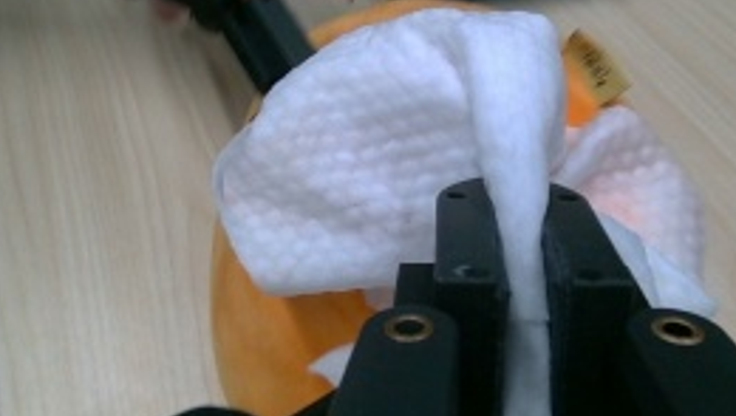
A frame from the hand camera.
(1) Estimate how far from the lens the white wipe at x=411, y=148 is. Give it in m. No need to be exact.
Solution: roughly 0.10 metres
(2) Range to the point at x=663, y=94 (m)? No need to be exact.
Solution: roughly 0.29 metres
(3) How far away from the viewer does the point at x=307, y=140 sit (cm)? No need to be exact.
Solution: roughly 10 centimetres
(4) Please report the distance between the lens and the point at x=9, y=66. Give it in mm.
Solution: roughly 295 millimetres
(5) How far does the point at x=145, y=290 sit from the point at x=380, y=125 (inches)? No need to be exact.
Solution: roughly 6 inches
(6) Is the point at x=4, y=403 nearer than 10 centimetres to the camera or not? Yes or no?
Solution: no
